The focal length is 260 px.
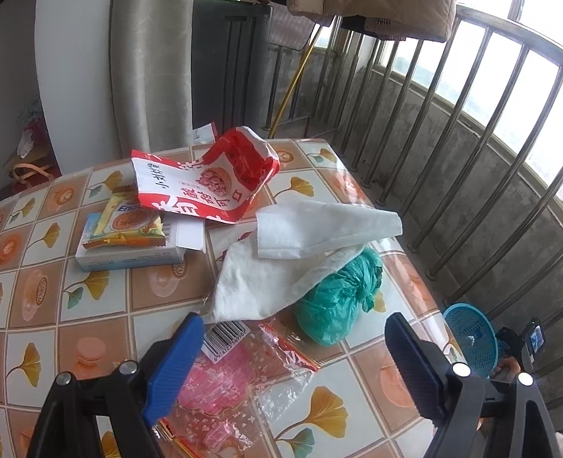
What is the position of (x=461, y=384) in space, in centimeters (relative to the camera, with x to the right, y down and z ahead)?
(5.5, 4.6, 5.2)

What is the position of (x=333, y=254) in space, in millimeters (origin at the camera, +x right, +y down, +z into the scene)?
(47, 23, 228)

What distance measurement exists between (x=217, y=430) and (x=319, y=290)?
0.147 meters

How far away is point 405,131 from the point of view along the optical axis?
0.967 m

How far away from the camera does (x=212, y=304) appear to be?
0.204 metres

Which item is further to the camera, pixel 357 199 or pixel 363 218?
pixel 357 199

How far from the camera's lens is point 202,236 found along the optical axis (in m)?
0.262

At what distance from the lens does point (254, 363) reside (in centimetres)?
19.6

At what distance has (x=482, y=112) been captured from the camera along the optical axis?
58.4 centimetres

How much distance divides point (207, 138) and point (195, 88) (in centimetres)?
19.3

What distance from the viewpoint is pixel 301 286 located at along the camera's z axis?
220mm

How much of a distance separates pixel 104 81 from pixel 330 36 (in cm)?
125.8

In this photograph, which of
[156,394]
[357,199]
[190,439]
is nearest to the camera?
[156,394]

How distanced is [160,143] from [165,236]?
0.670 metres

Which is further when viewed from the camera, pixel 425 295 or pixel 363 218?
pixel 425 295

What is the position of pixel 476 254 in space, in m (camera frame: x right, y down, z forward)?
(0.730, 0.079, 0.745)

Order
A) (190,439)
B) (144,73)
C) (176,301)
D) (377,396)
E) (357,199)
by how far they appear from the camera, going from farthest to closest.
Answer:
1. (144,73)
2. (357,199)
3. (176,301)
4. (377,396)
5. (190,439)

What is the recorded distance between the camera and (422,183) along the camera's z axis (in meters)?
0.918

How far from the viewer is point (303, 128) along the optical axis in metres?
1.374

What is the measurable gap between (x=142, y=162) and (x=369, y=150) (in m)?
1.159

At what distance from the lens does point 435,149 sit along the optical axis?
82.2cm

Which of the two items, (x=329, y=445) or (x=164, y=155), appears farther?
(x=164, y=155)

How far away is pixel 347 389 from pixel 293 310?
0.091m
